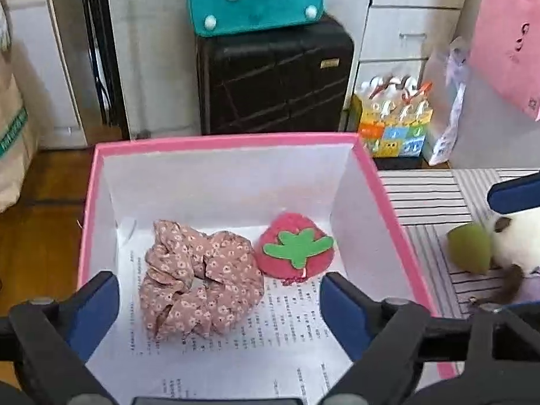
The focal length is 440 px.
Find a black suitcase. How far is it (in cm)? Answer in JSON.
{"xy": [275, 80], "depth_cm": 96.2}
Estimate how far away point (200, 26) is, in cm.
89.1
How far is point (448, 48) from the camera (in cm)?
119.8
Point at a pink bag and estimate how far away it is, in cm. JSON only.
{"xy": [522, 43], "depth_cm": 82.7}
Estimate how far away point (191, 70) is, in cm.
117.9
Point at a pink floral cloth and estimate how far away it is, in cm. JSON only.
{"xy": [178, 304], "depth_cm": 30.6}
